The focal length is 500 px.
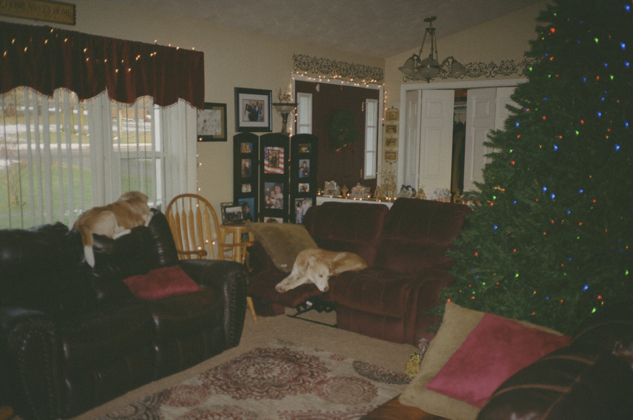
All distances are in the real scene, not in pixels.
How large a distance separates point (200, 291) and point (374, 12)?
3.80m

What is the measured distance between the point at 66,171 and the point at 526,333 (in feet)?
12.0

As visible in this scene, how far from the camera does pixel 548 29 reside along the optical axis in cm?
206

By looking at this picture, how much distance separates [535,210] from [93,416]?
246 cm

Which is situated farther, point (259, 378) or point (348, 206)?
point (348, 206)

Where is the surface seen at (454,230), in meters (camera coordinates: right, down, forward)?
(1.07, 0.16, 3.86)

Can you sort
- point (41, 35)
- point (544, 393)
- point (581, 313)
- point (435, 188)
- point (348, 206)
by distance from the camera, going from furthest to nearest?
1. point (435, 188)
2. point (348, 206)
3. point (41, 35)
4. point (581, 313)
5. point (544, 393)

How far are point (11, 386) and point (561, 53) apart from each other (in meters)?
2.98

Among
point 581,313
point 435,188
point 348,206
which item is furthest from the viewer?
point 435,188

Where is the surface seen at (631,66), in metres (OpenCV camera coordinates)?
(1.22, -0.55, 1.92)

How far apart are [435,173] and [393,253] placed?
11.1 ft

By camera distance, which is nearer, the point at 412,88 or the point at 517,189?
the point at 517,189

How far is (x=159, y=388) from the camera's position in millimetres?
2984

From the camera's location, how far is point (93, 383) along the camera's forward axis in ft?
8.78

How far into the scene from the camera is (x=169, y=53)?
4.41 meters

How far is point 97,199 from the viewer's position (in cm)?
421

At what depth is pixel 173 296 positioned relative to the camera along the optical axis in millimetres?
3260

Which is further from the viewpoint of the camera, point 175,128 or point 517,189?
point 175,128

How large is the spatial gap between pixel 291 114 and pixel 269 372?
3536 mm

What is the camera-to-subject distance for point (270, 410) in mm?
2732

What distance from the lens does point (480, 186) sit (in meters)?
2.32

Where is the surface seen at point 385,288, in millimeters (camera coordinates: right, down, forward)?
(506, 578, 3639)

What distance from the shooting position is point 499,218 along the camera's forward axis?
2227mm
